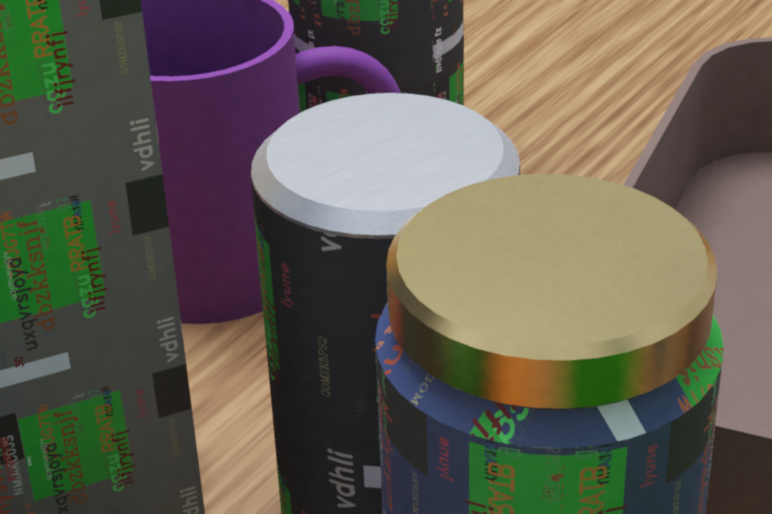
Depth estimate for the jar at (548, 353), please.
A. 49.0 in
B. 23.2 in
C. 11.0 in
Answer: C
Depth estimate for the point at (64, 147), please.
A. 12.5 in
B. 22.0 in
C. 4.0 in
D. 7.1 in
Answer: A
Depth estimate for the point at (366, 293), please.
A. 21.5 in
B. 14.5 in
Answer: B
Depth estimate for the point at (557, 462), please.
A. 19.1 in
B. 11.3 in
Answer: B
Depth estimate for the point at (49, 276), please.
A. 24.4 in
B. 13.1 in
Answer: B
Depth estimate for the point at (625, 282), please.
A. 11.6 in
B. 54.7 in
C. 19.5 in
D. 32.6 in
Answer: A
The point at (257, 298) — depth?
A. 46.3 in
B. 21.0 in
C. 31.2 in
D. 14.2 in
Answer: B
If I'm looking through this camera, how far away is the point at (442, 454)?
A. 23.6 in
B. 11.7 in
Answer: B
